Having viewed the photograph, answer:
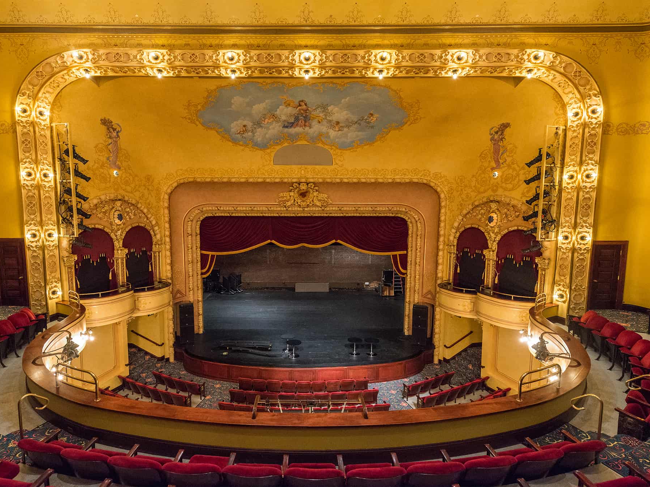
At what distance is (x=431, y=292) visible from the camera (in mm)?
13062

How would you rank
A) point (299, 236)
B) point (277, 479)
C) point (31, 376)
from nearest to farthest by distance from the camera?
1. point (277, 479)
2. point (31, 376)
3. point (299, 236)

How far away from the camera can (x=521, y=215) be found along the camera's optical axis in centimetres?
1142

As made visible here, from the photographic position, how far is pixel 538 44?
8.96 meters

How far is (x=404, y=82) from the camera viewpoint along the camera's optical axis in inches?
390

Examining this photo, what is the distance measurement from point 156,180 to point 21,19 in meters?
5.03

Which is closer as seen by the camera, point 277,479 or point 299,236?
point 277,479

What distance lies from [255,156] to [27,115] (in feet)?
19.7

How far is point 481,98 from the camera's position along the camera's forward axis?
34.0ft

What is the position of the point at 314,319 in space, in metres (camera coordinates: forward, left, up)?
(14.85, 0.48, -3.14)

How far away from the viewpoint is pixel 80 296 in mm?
9763

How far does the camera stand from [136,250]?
11.7m

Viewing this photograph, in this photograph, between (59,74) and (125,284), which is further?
(125,284)

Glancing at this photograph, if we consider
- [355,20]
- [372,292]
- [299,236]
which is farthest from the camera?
[372,292]

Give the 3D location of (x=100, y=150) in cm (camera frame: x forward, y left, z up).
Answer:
(1014, 659, 273)

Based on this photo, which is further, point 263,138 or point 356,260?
point 356,260

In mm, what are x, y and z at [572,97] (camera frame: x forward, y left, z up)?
(9374, -6158, 3664)

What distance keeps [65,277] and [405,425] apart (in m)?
9.59

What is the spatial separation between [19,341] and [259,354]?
6.25m

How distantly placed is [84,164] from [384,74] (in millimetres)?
8454

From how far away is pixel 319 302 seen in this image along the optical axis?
17452mm

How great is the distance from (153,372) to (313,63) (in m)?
9.47

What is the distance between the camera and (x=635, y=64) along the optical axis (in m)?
9.12
